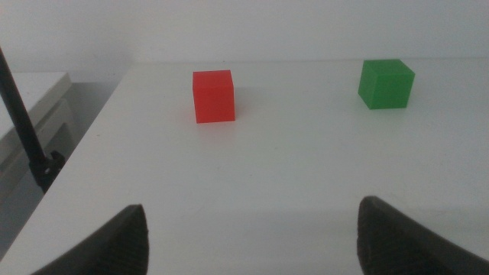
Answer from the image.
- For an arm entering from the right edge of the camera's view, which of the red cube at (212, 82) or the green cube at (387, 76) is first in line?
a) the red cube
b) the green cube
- b
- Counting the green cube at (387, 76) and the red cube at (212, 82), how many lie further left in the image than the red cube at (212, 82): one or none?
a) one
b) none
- b
